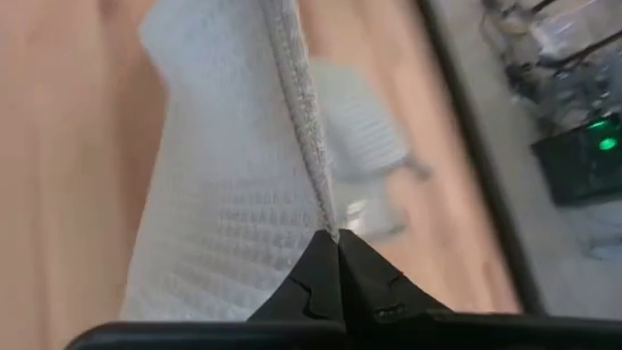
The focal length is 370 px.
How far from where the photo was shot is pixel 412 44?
0.472 m

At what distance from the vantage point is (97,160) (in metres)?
0.224

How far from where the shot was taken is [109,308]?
0.203 metres

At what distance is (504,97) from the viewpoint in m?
2.504

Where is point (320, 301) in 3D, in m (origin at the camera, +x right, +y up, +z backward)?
(0.002, -0.023, -0.065)

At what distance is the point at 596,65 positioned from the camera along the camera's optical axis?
262.3 centimetres

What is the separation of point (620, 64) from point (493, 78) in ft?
2.430

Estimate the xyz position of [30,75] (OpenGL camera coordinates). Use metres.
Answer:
(-0.172, 0.061, -0.217)

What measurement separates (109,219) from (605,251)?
329.3 cm

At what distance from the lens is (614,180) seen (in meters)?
2.294

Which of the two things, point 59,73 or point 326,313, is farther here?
point 59,73

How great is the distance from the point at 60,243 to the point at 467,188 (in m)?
0.405

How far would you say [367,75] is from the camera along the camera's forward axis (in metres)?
0.401

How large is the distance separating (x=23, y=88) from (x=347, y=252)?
231mm

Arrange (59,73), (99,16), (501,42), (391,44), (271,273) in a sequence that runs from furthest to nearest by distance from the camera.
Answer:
1. (501,42)
2. (391,44)
3. (99,16)
4. (59,73)
5. (271,273)

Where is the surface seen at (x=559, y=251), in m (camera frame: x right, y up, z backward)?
(1.497, -0.465, -2.282)

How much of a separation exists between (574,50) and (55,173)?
3.499m

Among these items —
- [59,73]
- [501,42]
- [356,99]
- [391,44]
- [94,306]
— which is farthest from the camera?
[501,42]

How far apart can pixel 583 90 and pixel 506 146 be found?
865mm

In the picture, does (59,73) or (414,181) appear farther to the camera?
(414,181)

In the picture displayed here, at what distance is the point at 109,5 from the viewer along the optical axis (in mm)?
260

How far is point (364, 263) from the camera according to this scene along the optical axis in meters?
0.083

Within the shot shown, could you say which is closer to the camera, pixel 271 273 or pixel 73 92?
pixel 271 273
